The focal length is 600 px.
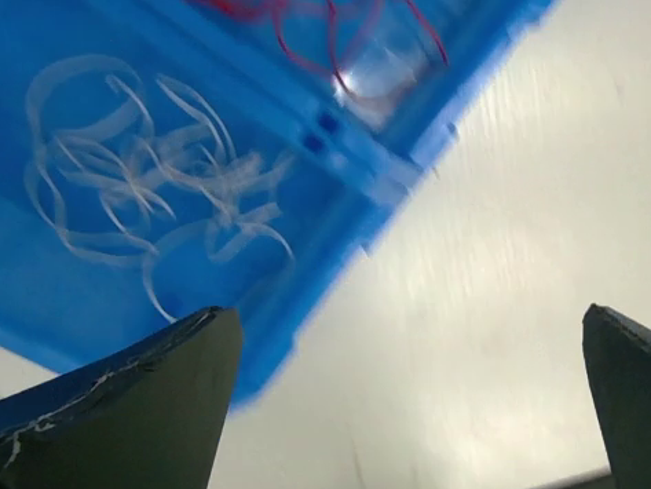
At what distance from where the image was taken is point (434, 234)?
38.3cm

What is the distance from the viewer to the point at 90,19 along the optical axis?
1.094ft

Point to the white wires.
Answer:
[147,178]

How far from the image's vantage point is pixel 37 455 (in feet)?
0.251

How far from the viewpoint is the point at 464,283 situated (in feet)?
1.296

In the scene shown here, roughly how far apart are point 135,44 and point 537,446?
1.269ft

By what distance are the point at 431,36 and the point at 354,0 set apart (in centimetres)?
4.9

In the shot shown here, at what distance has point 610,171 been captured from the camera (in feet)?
1.242

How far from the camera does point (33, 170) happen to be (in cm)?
35.0

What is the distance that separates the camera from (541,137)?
1.209ft

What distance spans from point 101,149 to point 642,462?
1.052 feet

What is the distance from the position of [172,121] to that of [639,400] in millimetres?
300

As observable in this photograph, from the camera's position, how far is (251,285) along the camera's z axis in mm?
380

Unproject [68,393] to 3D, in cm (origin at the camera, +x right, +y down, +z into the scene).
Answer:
(-3.8, 2.2, 9.5)

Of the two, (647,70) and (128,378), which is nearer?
(128,378)

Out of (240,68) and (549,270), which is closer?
(240,68)

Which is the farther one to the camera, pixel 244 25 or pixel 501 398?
pixel 501 398

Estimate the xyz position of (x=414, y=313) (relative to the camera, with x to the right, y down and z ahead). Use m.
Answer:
(0.061, 0.046, 0.399)
